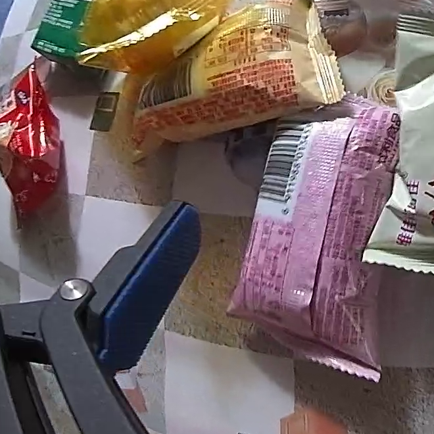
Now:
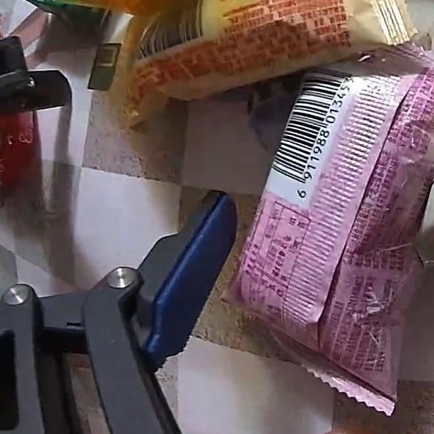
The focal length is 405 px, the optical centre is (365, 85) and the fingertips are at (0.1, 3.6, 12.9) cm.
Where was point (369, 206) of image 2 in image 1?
[336, 212]
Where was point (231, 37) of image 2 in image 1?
[213, 96]
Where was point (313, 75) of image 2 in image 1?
[282, 123]
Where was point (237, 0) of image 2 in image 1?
[217, 68]
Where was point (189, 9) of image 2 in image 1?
[180, 73]
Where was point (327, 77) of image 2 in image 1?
[292, 124]
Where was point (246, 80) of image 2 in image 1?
[225, 128]
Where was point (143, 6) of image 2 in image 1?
[142, 67]
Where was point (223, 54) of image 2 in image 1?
[207, 108]
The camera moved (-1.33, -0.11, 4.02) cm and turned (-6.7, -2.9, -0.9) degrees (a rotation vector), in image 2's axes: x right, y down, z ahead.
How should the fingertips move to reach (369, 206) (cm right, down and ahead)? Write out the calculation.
In image 1: (336, 212)
Lens distortion: too large to triangulate
Depth by eye ≈ 9.5 cm
Right of the camera = (x - centre x) × depth / focal length = (369 - 365) × 9.5 / 405 = 0.1 cm
Down from the camera = (y - centre y) × depth / focal length = (206 - 85) × 9.5 / 405 = 2.8 cm
From the fingertips = (right, down, depth) - fingertips = (0.1, 2.8, 9.5) - (0.1, 3.6, 12.9) = (0.0, -0.8, -3.4) cm
If I closed now, would that point be between the fingertips? maybe
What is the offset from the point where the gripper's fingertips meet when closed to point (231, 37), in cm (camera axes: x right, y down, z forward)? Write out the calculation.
In image 1: (213, 96)
Lens distortion: small
Corrected for the turn = (213, 96) rotated by (6.7, 2.9, 0.9) degrees = (236, 47)
Parallax in y = 47 - 37 = 10 px
Pixels from centre = 47 - 85 = -38 px
Depth = (focal length × move down - pixels from centre × move ahead) / parallax = (405 × (-0.11) - (-38) × 4.02) / 10 = (-44.55 - (-152.76)) / 10 = 108.21 / 10 = 10.8 cm
Right of the camera = (x - centre x) × depth / focal length = (231 - 365) × 10.8 / 405 = -3.6 cm
Down from the camera = (y - centre y) × depth / focal length = (37 - 85) × 10.8 / 405 = -1.3 cm
From the fingertips = (right, down, depth) - fingertips = (-3.6, -1.3, 10.8) - (0.1, 3.6, 12.9) = (-3.7, -4.9, -2.1) cm
If I closed now, would that point be between the fingertips? no
